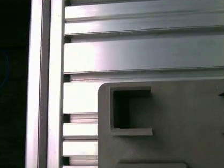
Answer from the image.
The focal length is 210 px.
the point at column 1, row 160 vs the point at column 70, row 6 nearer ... The point at column 70, row 6.
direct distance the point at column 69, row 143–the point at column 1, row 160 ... 40.9 inches.
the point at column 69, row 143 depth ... 7.8 inches.
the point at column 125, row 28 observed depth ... 8.4 inches.
